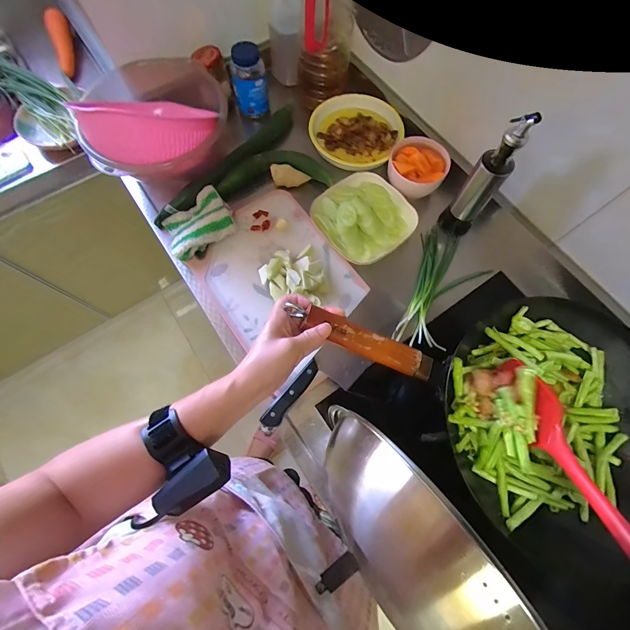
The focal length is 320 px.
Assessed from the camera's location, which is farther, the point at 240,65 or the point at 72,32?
the point at 72,32

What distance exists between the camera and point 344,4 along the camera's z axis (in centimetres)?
59.2

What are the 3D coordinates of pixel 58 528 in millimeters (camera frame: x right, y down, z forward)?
(-202, 167, 256)

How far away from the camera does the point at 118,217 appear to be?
1.146 meters

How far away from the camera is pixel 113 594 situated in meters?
0.194

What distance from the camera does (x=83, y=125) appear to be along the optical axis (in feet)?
1.759

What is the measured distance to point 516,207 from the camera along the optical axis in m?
0.605

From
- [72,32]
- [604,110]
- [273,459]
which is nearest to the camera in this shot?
[604,110]

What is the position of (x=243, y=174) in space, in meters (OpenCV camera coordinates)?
(-0.148, -0.292, 0.664)

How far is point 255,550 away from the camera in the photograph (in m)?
0.375

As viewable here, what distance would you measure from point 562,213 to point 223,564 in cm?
69.1

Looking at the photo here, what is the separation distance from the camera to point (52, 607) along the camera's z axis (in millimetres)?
172

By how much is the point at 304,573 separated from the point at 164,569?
25.7cm

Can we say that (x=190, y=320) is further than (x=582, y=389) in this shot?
Yes

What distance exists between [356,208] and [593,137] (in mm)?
360

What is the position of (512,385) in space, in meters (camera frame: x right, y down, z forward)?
(0.235, 0.084, 0.388)

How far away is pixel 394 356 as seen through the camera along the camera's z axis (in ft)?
1.249

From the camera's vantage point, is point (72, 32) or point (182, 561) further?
point (72, 32)

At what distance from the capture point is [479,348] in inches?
18.08

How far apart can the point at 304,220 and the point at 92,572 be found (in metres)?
0.566

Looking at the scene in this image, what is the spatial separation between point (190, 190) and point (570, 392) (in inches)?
28.74

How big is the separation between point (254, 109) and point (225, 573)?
0.801 meters

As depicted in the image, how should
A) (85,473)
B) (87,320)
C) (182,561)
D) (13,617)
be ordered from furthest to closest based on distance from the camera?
(87,320) > (85,473) > (182,561) > (13,617)
